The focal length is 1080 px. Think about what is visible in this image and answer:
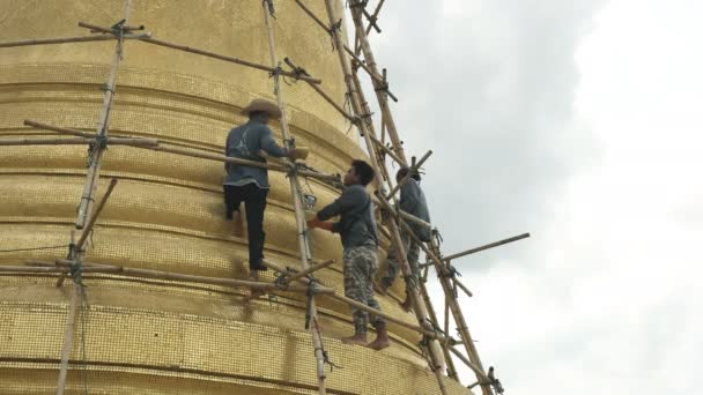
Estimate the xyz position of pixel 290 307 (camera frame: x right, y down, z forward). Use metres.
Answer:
(-0.37, 0.67, 6.54)

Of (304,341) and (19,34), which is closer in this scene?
(304,341)

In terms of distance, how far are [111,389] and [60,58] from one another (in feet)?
10.7

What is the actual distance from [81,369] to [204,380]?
0.62 m

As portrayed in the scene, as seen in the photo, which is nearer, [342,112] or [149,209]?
[149,209]

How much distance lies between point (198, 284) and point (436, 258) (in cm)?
225

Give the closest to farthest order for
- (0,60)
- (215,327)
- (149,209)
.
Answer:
(215,327), (149,209), (0,60)

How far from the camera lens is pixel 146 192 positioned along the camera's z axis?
6.88 m

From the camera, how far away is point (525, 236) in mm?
7637

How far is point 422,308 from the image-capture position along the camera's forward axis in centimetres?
670

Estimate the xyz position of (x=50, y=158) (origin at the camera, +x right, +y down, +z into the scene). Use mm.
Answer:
(-1955, -251, 7031)

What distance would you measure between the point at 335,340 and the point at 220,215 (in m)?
1.35

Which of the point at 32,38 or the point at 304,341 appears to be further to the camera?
the point at 32,38

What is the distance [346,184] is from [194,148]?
47.5 inches

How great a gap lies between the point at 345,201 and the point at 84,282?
1.58 metres

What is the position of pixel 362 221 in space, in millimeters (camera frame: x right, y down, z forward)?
(66, 142, 6473)

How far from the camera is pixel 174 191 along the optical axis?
6.96m

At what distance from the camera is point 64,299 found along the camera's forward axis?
19.1 feet

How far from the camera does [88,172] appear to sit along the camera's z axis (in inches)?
235

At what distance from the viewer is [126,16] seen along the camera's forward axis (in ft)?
23.7

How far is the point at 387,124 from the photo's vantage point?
9.05 metres

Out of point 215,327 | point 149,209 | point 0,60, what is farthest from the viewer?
point 0,60

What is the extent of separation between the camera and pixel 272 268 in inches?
240
